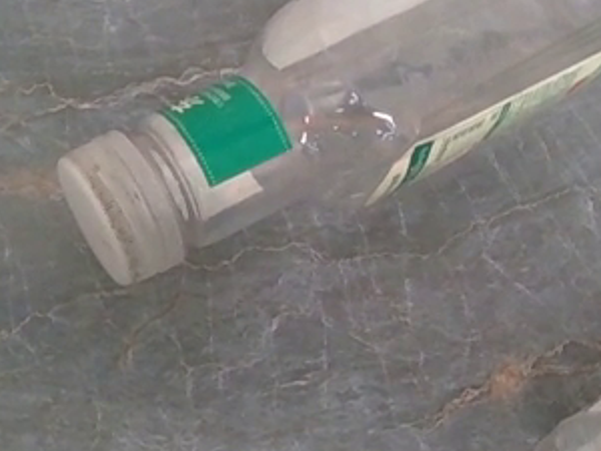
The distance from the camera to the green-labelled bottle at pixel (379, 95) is 8.8 inches.
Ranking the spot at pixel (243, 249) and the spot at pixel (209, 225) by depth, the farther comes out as the spot at pixel (243, 249).
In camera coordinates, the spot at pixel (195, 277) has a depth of 9.6 inches.
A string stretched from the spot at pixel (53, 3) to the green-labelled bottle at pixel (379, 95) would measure 4.9 inches.
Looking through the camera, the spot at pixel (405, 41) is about 9.1 inches away.
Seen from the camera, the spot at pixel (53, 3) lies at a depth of 10.8 inches.
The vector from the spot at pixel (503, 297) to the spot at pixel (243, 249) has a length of 3.6 inches.
